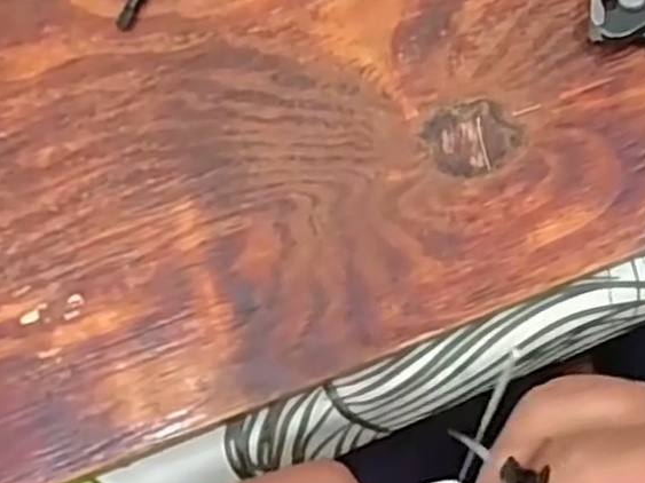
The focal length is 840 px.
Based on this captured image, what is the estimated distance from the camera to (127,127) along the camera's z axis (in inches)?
12.20

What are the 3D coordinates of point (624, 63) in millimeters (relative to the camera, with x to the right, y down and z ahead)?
(105, -62, 274)

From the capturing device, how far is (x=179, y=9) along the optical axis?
31.5cm

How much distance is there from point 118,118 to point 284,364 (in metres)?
0.105

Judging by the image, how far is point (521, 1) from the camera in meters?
0.288

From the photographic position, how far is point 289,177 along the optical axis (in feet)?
0.960

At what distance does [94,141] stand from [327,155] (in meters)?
0.081

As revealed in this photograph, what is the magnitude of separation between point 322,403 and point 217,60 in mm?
124

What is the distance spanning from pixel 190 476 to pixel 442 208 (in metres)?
0.118

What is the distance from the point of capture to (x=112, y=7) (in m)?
0.321

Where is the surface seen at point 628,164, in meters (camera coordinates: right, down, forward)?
(0.103, -0.026, 0.268)

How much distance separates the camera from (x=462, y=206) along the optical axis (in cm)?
27.8

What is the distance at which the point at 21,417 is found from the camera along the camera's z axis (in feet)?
0.965

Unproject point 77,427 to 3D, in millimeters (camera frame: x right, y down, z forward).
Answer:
(-71, 55, 291)

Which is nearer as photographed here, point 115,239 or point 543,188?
point 543,188

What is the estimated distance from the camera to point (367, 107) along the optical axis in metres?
0.292

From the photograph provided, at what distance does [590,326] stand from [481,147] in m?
0.073

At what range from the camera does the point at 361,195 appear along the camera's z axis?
0.939 ft

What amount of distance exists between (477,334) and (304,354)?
57mm
